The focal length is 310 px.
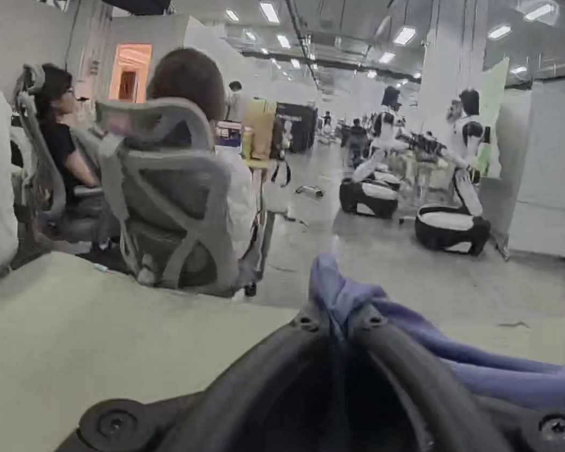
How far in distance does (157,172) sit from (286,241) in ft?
6.361

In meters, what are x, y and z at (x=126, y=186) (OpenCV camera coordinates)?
(-0.375, -0.079, 0.678)

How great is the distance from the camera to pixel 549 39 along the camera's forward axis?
13.755ft

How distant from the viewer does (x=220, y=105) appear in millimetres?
709

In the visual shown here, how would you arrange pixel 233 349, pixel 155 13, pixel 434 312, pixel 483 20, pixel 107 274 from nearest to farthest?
pixel 233 349, pixel 107 274, pixel 434 312, pixel 483 20, pixel 155 13

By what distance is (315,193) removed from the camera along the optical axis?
4085 millimetres

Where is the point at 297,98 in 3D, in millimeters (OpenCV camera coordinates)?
(298, -2948, 6742)

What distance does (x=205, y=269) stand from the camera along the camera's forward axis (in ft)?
3.057

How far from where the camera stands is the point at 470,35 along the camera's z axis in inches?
162.17

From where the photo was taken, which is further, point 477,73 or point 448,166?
point 477,73

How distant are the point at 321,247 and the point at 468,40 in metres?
4.934

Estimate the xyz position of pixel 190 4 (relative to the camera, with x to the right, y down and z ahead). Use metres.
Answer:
(-2.415, -5.005, 5.779)

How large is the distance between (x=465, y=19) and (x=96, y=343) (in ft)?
21.283

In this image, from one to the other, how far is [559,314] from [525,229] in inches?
45.15

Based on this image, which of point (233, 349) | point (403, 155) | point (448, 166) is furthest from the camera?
point (403, 155)

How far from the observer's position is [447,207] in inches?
105.79

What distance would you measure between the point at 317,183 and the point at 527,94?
3134 mm

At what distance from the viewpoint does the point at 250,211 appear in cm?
80.3

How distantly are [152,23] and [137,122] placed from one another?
697.5cm

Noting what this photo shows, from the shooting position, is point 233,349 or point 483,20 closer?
point 233,349

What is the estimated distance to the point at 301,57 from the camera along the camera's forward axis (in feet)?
22.069

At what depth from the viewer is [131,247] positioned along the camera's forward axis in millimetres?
890

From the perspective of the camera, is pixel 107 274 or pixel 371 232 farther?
pixel 371 232
